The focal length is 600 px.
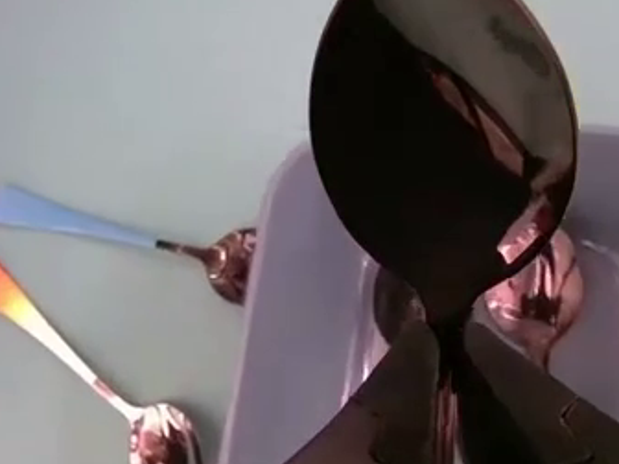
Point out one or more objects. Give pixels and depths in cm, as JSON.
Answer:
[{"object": "dark spoon", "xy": [443, 105], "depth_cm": 9.3}]

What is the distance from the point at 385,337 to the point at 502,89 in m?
0.159

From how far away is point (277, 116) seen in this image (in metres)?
0.289

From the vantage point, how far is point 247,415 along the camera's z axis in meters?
0.184

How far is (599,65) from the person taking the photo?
0.249 metres

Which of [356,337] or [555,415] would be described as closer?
[555,415]

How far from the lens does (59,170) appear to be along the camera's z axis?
1.035 ft

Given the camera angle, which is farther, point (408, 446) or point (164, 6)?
point (164, 6)

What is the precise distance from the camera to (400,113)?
95 mm

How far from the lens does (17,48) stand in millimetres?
342

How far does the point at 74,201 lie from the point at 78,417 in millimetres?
101

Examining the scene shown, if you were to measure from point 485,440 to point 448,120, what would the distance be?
0.159 feet

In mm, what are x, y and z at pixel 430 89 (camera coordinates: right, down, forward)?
(19, -22, 93)

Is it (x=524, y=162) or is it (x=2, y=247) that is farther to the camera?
(x=2, y=247)

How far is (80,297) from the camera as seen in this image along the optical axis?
29.5 cm

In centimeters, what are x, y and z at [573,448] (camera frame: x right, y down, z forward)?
(2.8, 2.3, 5.9)

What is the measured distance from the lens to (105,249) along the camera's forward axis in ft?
0.977

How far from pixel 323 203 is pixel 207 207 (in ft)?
0.310
